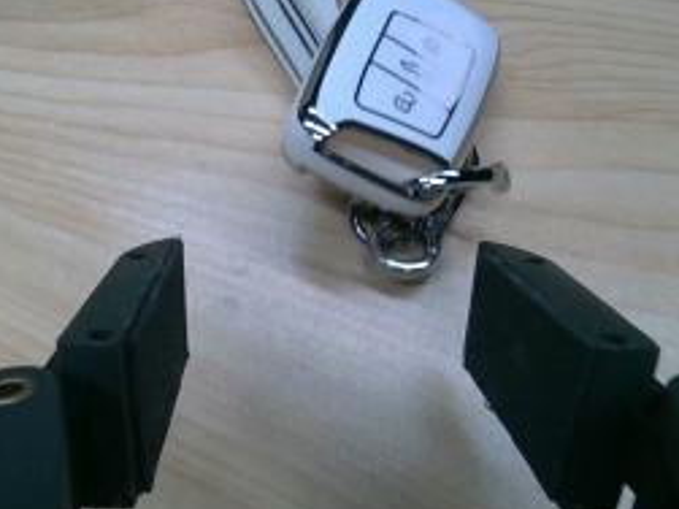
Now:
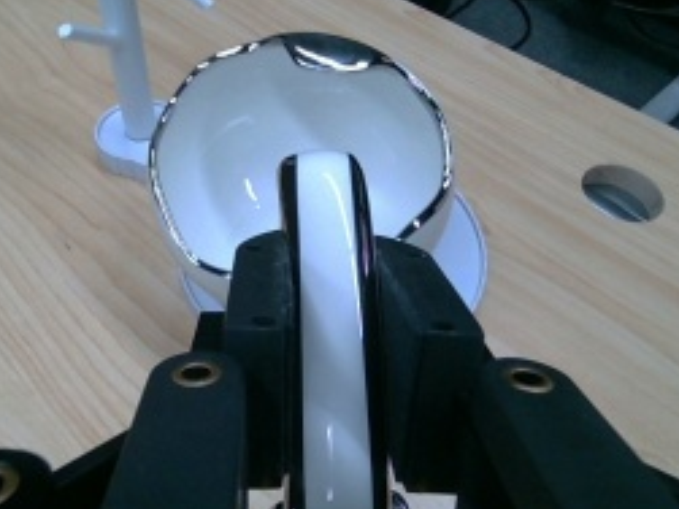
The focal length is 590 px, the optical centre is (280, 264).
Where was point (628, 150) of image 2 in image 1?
out of view
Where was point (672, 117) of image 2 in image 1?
out of view
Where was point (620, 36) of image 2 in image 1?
out of view
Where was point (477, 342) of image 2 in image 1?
on the gripper
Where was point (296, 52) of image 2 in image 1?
out of view
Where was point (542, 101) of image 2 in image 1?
out of view
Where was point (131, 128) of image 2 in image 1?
out of view
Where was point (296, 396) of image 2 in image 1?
on the gripper
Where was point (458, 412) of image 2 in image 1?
on the gripper
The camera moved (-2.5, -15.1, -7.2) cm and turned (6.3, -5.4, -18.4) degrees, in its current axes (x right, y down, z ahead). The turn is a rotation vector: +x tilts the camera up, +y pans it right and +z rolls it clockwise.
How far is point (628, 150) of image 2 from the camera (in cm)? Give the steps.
Match in image 1: out of view, so can't triangulate
Estimated depth ≈ 39.0 cm
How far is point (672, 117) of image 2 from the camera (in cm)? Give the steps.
Match in image 1: out of view, so can't triangulate
Estimated depth ≈ 133.3 cm
